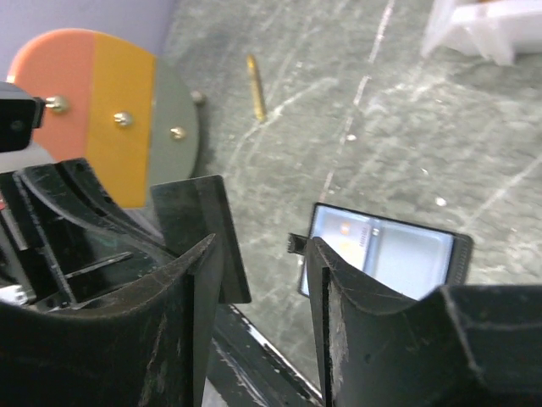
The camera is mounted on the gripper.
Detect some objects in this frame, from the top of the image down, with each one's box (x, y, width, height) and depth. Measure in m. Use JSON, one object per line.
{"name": "white plastic bin", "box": [421, 0, 121, 65], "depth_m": 0.203}
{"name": "multicolored round wooden board", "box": [8, 29, 191, 179], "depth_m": 0.431}

